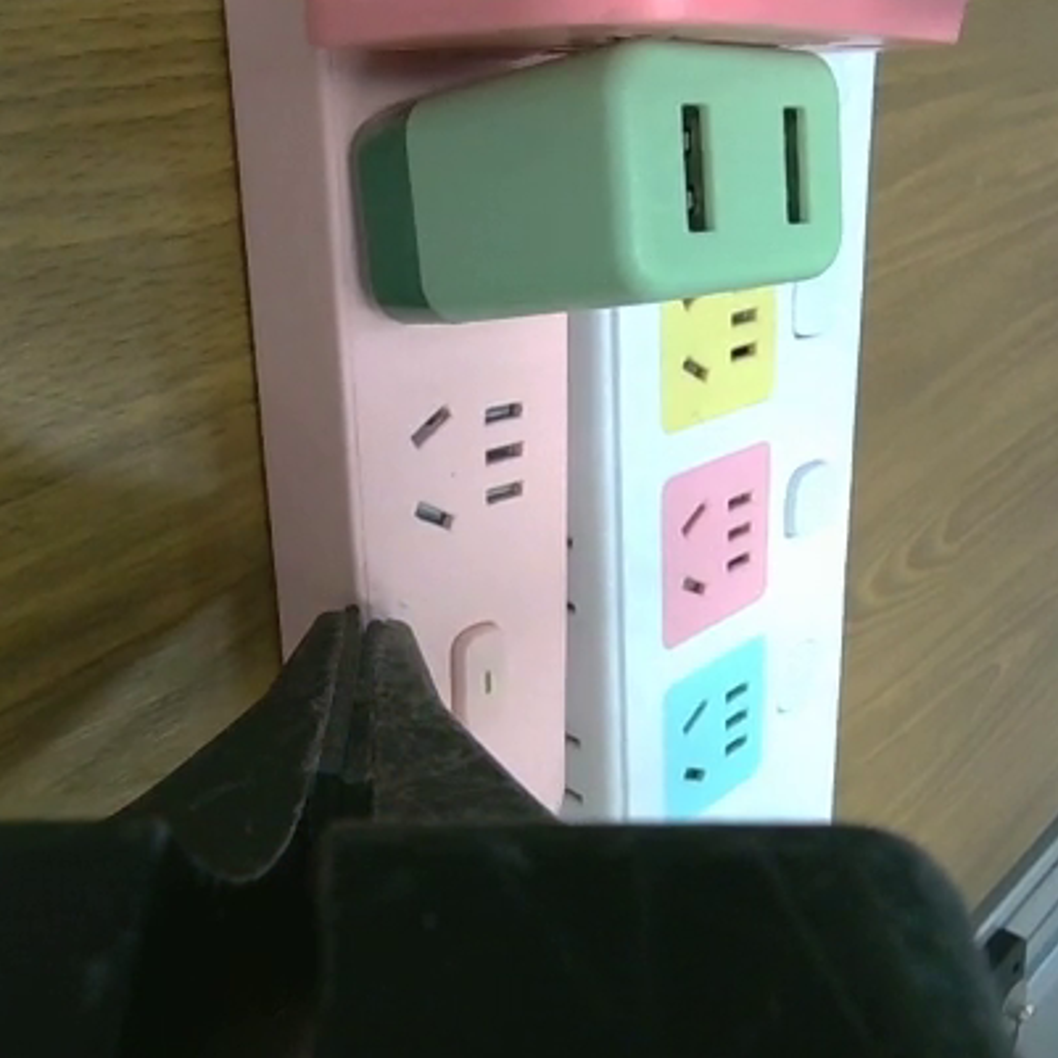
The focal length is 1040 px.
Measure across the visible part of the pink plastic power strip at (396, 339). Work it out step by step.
Physical span ≈ 4.9 cm
Opposite edges: (258, 352), (565, 325)
Apparent span = √((565 - 258)² + (352 - 325)²) = 308 px
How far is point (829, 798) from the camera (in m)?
0.246
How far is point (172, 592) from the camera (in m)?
0.160
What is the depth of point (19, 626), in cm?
14.6
